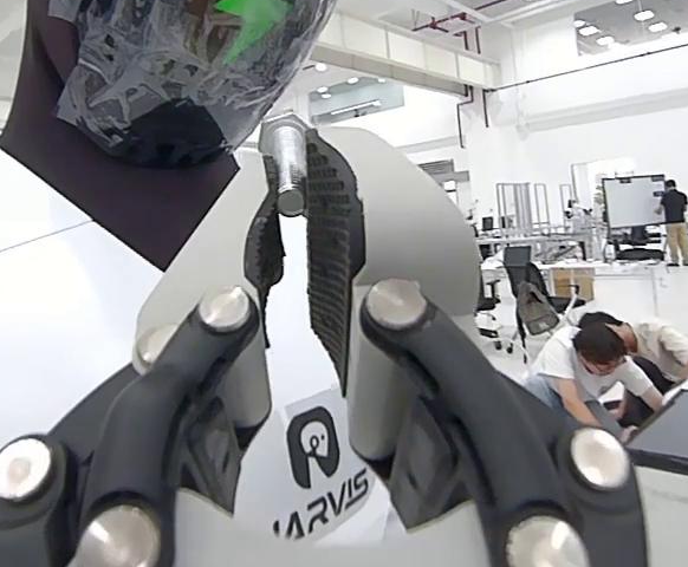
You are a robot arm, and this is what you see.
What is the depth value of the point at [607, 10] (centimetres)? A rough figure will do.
626

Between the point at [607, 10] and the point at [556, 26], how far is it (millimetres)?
626

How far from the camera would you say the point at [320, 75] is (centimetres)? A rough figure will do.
634

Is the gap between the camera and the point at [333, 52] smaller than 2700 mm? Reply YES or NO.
NO.

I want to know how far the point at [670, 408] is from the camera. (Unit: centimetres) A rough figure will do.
115

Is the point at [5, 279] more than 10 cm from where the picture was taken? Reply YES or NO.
YES.

